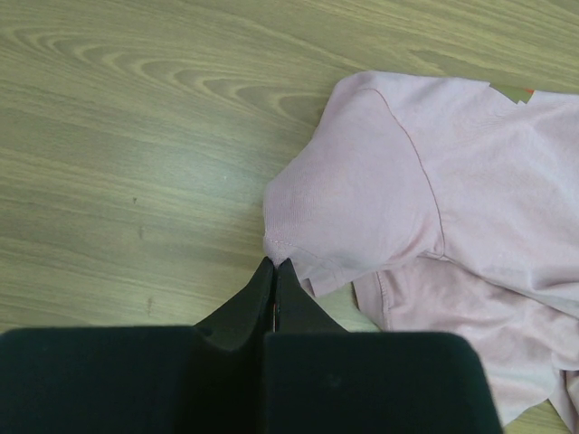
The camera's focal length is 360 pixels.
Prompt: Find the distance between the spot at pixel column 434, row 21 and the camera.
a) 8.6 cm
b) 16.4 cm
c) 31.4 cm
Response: c

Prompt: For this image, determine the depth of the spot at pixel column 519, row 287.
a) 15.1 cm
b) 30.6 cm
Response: b

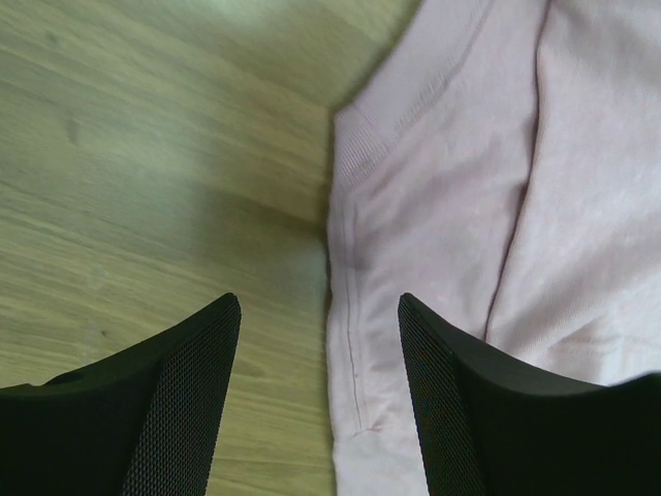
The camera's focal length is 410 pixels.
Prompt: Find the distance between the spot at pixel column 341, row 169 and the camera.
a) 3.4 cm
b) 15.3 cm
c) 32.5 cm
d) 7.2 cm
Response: b

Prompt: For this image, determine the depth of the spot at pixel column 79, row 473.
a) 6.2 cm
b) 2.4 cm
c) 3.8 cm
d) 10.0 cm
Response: a

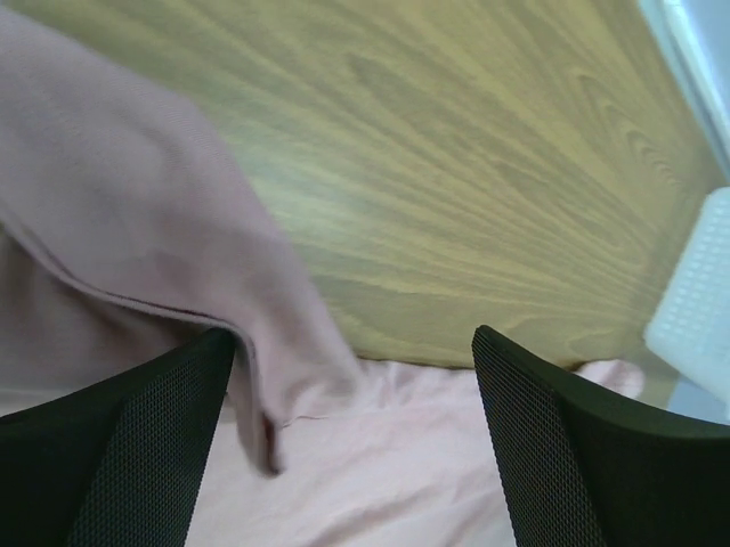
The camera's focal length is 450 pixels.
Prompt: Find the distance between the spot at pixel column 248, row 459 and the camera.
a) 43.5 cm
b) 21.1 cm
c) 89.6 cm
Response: b

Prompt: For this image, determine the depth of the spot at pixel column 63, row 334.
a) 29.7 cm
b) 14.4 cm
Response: b

